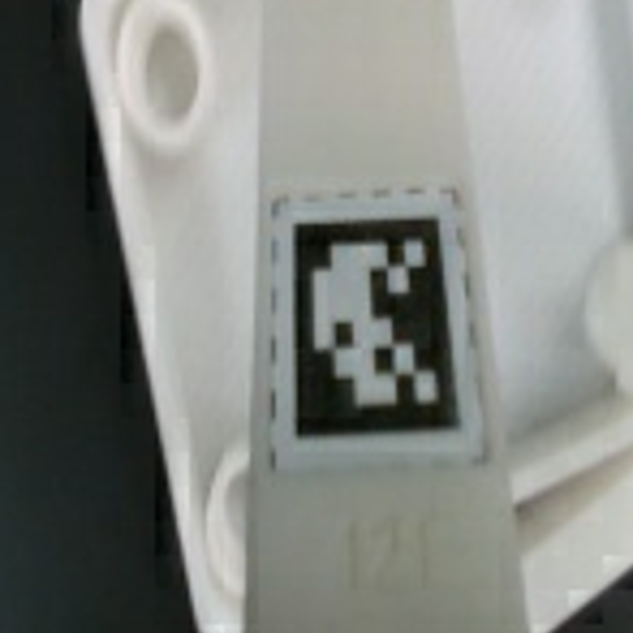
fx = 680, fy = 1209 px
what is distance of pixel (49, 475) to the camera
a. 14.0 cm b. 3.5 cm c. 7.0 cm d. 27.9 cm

d

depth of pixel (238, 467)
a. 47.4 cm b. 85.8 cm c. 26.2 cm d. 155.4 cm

c

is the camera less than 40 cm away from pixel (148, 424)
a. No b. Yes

b

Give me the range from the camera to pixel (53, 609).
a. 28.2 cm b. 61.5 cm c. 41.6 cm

a

